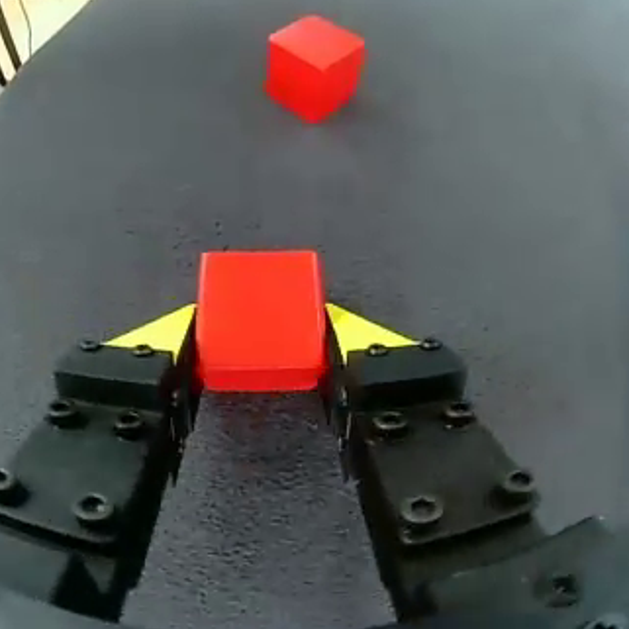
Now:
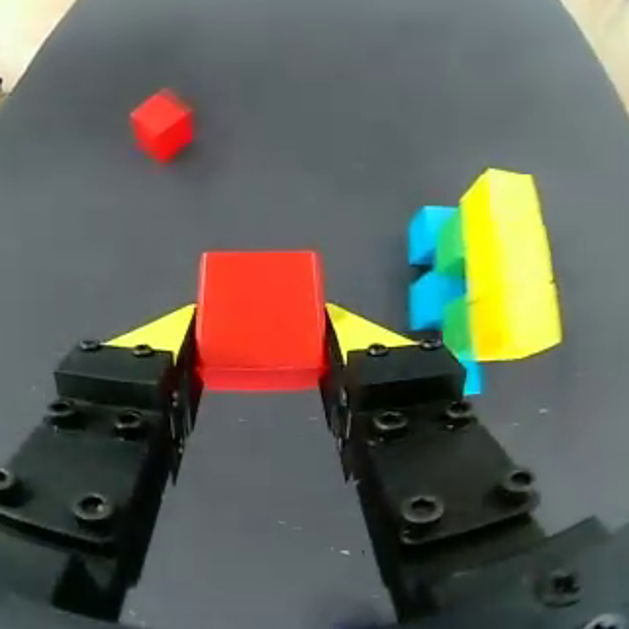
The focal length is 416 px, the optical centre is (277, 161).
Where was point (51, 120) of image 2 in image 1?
[112, 60]
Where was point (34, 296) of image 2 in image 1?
[60, 349]
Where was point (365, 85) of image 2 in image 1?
[542, 51]
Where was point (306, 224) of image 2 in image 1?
[544, 218]
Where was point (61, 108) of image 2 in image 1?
[128, 47]
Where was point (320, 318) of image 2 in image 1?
on the gripper
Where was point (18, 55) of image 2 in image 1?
hidden
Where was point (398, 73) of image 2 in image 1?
[568, 44]
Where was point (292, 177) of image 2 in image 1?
[507, 151]
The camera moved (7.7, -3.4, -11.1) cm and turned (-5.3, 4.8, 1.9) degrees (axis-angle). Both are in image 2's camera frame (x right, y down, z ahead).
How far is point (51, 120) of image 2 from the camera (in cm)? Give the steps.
Same point in image 1: (112, 60)
Lens distortion: too large to triangulate
Estimated depth: about 29.5 cm
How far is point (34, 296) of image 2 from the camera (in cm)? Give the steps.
Same point in image 1: (60, 349)
Lens distortion: too large to triangulate
Estimated depth: about 21.5 cm
